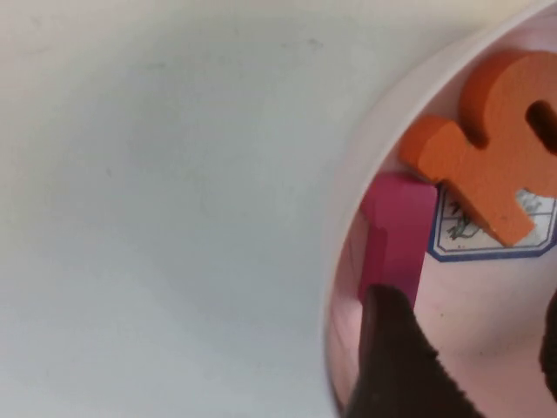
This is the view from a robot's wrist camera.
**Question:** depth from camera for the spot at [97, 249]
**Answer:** 12.7 cm or so.

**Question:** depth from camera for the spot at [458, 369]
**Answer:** 15.6 cm or so.

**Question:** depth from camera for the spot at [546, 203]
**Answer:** 14.3 cm or so.

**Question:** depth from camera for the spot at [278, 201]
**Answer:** 13.1 cm or so.

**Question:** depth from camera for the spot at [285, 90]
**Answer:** 12.1 cm or so.

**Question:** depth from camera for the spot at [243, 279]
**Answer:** 13.7 cm or so.

